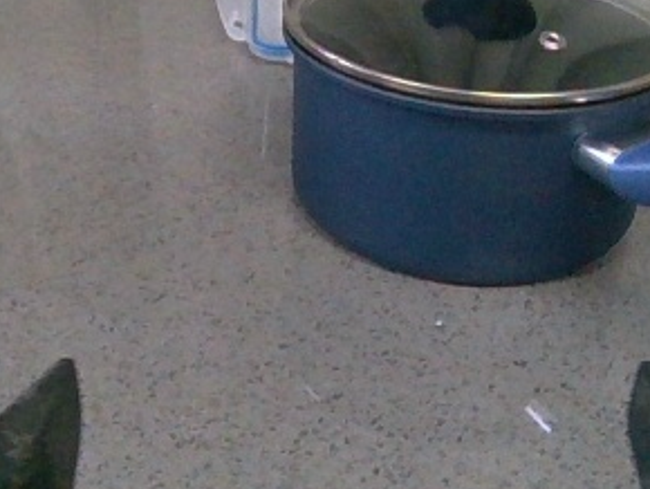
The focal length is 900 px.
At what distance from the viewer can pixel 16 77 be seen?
0.532 metres

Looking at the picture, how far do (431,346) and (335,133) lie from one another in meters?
0.092

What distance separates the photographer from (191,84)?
1.733 feet

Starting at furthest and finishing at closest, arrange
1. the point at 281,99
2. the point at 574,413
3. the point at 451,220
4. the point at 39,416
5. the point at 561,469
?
the point at 281,99
the point at 451,220
the point at 574,413
the point at 561,469
the point at 39,416

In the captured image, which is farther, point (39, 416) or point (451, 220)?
point (451, 220)

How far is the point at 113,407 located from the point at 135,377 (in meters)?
0.016

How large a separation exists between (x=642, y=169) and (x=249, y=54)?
1.038 ft

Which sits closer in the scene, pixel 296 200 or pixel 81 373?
pixel 81 373

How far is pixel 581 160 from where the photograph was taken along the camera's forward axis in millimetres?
331

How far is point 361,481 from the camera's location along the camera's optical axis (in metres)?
0.285

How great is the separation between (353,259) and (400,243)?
28 millimetres

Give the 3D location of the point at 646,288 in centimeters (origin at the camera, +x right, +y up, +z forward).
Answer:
(13.1, -1.7, 37.5)

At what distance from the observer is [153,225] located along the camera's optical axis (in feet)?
1.317

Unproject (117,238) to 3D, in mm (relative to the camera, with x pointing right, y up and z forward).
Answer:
(-92, 3, 390)

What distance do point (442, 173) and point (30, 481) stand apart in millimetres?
272

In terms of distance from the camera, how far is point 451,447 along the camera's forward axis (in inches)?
11.74

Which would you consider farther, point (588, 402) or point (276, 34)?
point (276, 34)

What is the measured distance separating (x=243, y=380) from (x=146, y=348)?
0.131 feet

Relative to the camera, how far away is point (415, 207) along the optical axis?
35.2 centimetres

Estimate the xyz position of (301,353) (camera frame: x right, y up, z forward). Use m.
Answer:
(-0.009, -0.040, 0.333)

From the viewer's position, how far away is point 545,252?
0.362 metres

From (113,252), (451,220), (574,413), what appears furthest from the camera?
(113,252)

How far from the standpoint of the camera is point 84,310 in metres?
0.350
